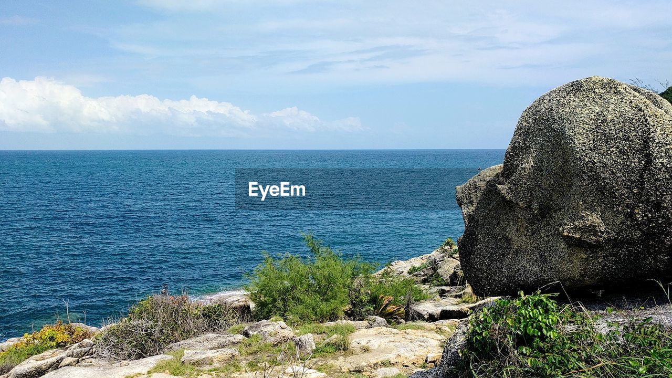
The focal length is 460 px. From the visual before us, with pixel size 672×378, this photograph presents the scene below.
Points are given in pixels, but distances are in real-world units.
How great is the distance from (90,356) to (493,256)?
391 inches

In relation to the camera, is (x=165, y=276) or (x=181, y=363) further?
(x=165, y=276)

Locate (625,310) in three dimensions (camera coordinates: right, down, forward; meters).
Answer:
(3.98, 1.67, 6.31)

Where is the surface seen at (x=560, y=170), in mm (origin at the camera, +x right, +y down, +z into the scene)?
(3212, -259, 6566)

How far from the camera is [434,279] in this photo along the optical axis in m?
22.8

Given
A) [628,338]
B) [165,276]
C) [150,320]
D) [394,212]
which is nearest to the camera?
[628,338]

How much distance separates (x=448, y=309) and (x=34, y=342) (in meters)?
13.5

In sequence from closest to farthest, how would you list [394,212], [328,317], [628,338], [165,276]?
[628,338], [328,317], [165,276], [394,212]

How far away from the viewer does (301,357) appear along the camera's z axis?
10.1 m

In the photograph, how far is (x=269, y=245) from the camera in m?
41.6

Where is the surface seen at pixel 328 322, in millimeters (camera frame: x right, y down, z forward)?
(-231, 4333, 14938)

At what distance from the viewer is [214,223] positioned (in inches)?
2048

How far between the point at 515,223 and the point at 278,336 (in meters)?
6.84

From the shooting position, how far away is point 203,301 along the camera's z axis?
25.2 m

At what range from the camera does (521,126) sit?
283 inches

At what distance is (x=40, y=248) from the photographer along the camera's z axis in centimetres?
4003

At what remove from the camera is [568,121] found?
6473 millimetres

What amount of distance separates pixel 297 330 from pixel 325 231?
34.1 metres

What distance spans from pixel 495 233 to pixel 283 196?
232 ft

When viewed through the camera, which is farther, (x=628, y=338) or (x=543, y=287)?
(x=543, y=287)

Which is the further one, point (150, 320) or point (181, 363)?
point (150, 320)

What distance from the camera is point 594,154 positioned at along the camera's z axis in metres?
6.20

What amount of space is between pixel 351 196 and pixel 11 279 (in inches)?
1938
